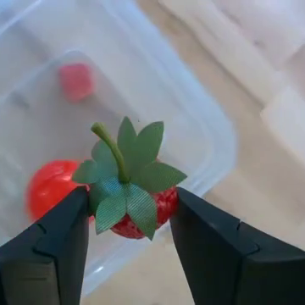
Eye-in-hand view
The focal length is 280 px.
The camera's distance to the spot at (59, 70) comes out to 22.2 cm.
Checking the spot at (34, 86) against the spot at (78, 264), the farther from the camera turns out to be the spot at (34, 86).
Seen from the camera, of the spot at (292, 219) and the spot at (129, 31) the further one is the spot at (292, 219).
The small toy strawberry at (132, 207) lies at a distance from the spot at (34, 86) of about 17.2 cm.
